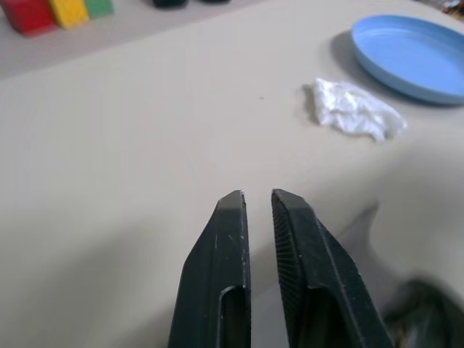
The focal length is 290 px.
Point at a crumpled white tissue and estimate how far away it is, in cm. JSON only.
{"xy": [354, 109], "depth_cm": 29.0}
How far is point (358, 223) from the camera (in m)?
0.213
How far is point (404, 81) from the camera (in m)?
0.305
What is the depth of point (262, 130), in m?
0.276
